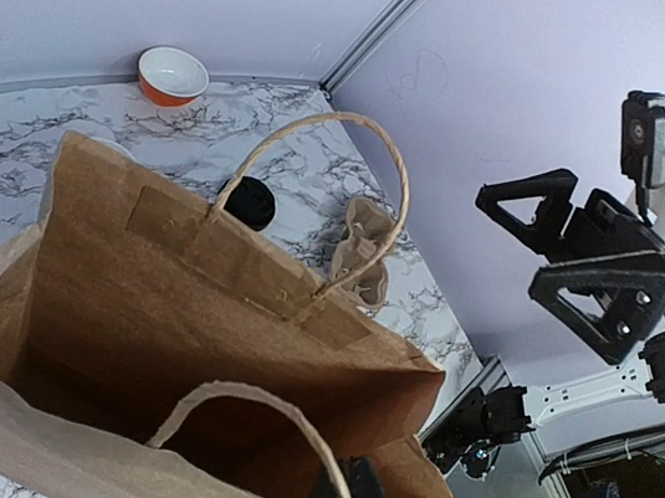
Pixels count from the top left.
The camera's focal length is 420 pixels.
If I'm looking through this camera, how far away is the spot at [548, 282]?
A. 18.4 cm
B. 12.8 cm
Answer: A. 18.4 cm
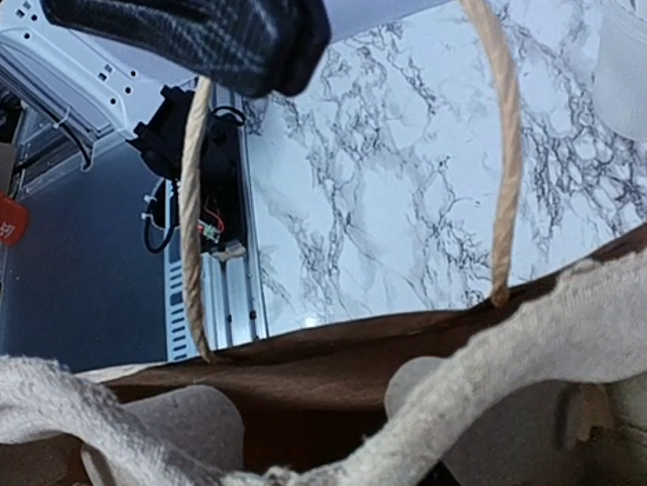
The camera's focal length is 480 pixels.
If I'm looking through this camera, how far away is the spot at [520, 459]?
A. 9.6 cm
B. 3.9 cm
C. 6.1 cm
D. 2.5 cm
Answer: A. 9.6 cm
